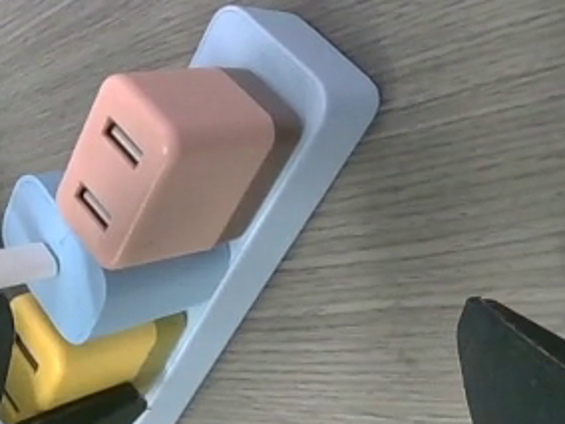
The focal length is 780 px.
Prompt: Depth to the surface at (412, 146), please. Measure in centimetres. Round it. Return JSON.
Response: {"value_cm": 20}

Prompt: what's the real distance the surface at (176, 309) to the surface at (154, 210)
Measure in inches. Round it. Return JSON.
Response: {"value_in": 2}

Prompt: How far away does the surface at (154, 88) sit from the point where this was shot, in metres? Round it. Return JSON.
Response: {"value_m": 0.16}

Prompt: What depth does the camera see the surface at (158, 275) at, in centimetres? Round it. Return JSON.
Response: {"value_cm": 19}

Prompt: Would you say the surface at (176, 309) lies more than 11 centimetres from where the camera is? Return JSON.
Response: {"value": true}

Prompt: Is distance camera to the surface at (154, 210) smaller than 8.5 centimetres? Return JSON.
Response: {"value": false}

